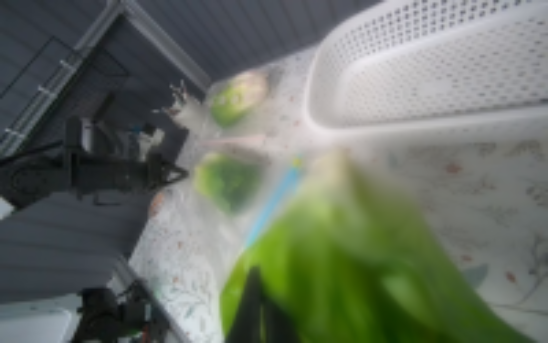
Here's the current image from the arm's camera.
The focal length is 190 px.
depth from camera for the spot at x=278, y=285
75 mm
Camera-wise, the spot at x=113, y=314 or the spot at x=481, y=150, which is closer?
the spot at x=481, y=150
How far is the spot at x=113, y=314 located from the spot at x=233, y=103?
509 mm
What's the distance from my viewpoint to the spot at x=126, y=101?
666 mm
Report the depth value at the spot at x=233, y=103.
514 mm
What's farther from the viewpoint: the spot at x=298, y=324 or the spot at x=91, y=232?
the spot at x=91, y=232
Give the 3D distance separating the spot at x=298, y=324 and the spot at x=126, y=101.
822 mm
